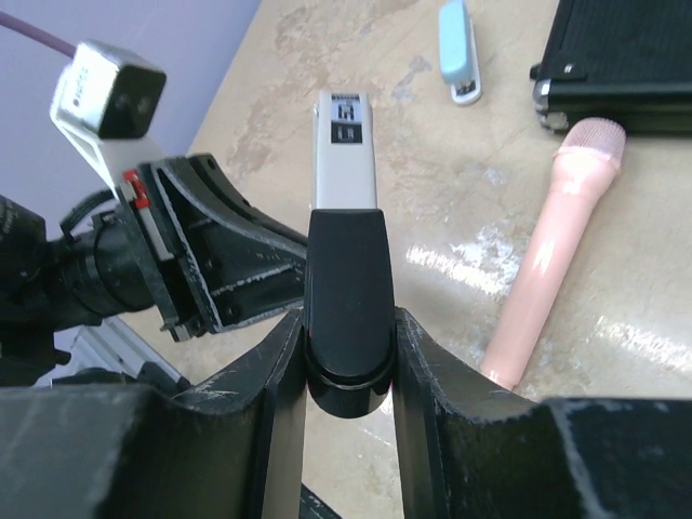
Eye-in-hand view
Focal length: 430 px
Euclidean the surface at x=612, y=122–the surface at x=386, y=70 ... 11 inches
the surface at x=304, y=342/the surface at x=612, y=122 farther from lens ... The surface at x=612, y=122
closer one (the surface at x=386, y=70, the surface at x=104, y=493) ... The surface at x=104, y=493
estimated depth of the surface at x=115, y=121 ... 9 inches
